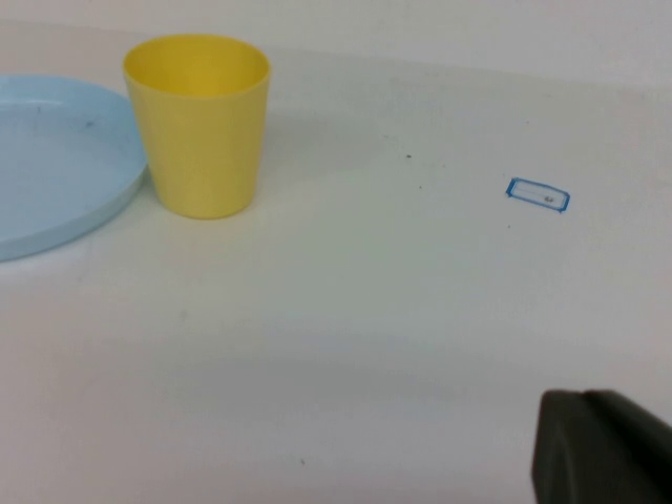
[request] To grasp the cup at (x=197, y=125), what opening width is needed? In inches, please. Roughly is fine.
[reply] 3
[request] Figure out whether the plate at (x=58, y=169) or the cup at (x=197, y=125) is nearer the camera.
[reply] cup
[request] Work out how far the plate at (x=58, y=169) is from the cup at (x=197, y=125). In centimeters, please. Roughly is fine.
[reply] 13
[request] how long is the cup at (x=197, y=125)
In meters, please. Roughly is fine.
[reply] 0.11
